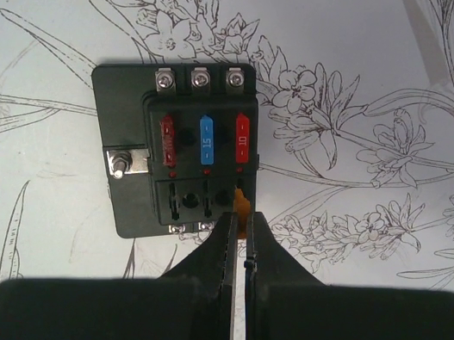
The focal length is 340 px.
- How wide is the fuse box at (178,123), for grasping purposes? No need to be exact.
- 3 inches
